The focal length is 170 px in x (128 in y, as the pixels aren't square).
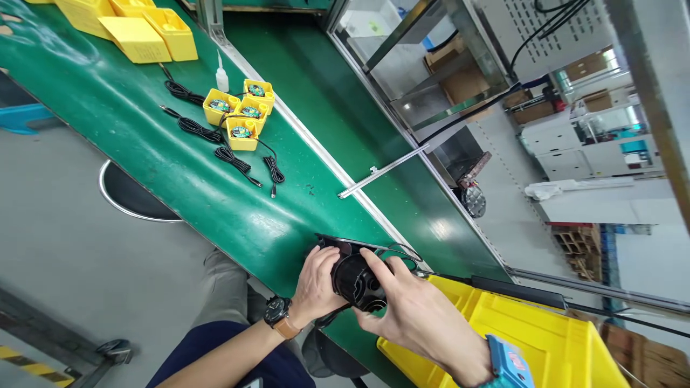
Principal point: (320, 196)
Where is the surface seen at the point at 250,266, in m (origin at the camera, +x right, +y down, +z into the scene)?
(-0.161, 0.215, 0.388)

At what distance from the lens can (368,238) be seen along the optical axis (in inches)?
21.48

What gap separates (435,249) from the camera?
0.701 meters

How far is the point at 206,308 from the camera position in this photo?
1.516 feet

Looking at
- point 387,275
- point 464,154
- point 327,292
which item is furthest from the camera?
point 464,154

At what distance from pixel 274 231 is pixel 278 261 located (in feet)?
0.324

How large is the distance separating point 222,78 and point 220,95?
0.321ft

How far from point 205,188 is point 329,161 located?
340 mm

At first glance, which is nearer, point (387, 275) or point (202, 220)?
point (387, 275)

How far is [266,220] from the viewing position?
0.417m

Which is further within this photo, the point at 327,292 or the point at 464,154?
the point at 464,154

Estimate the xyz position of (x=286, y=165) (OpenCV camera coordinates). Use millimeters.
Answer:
(-92, -109, 461)

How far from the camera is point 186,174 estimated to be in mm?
364

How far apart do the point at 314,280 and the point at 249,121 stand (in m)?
0.435

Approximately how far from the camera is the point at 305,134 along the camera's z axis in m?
0.502

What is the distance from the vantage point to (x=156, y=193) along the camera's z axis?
1.108 feet

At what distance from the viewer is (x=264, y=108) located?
383 millimetres

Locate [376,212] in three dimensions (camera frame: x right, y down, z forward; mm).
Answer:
(190, 74, 573)

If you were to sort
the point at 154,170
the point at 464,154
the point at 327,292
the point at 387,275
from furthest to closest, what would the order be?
1. the point at 464,154
2. the point at 154,170
3. the point at 327,292
4. the point at 387,275

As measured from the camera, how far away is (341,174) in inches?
21.06

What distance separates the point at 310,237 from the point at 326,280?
0.194 m

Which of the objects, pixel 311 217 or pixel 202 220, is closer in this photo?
pixel 202 220

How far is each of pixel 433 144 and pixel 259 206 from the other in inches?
36.10
